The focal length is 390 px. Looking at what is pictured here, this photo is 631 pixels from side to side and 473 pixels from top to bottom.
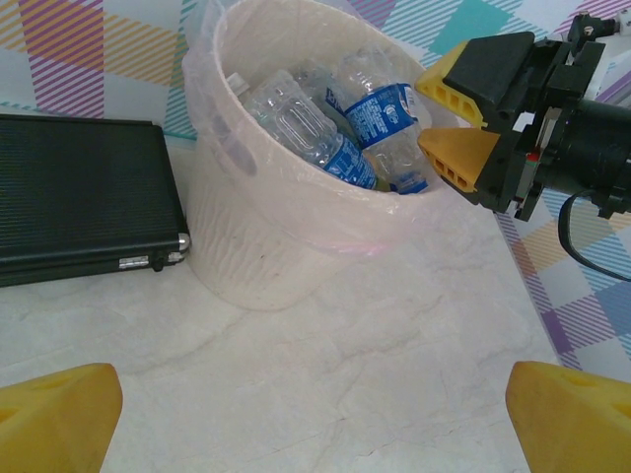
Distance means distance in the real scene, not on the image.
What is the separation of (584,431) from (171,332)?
0.46 meters

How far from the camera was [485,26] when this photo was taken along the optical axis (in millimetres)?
564

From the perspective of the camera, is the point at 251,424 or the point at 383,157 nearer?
the point at 383,157

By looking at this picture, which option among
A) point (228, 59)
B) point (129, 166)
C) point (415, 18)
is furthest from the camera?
point (415, 18)

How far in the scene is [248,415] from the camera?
0.46 metres

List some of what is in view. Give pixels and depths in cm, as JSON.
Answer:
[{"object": "case", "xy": [80, 197], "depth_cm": 44.3}, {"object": "bin", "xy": [247, 247], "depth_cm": 39.5}]

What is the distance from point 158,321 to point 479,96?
41.9cm

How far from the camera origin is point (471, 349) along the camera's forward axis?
65.2 cm

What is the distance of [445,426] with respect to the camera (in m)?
0.56

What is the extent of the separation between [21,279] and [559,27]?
0.80m

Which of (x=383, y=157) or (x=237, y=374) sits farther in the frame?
(x=237, y=374)

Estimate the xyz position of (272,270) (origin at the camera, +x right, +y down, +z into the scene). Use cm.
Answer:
(-4.0, 3.5, 41.7)

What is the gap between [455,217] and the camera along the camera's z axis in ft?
2.69

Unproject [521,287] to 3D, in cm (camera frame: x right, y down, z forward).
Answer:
(43.5, 10.2, 79.1)

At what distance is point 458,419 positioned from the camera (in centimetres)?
57.1

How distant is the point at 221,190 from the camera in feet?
1.18

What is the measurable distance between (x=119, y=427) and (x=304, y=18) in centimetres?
48.1

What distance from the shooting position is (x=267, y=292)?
469 mm
